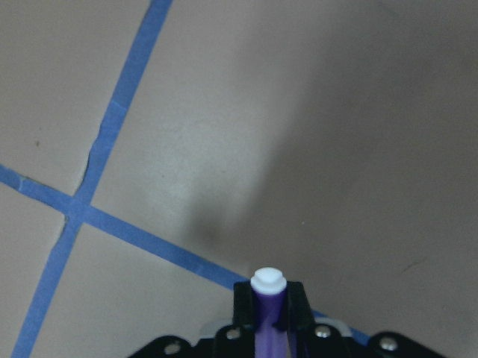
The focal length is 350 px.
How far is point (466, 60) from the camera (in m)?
0.170
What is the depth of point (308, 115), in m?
0.177
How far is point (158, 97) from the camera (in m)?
0.178
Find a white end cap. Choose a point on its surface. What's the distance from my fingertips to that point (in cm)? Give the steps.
Where the fingertips would meet: pixel (267, 304), depth ≈ 16.0 cm
White end cap: pixel (267, 281), depth ≈ 14.4 cm
Ahead = object depth − fingertip depth = 14.4 − 16.0 = -1.6 cm
Right of the fingertips ≈ -0.1 cm
Down from the fingertips ≈ -1.5 cm
Distance = √(ahead² + right² + down²) = √((-1.6)² + (-0.1)² + (-1.5)²) = 2.2 cm
